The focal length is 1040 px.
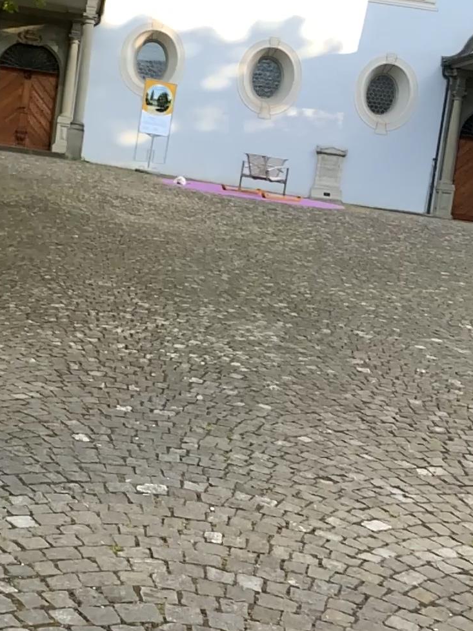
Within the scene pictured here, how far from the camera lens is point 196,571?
2916 millimetres

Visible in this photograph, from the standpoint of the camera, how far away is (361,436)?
4.79 meters

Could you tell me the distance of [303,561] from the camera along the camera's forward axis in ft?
10.3

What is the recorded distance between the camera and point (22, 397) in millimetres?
4507

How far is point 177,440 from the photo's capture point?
4.24 meters

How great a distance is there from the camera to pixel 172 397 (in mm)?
4917

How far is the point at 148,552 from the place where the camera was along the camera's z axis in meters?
3.00

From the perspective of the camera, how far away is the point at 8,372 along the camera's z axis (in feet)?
15.9
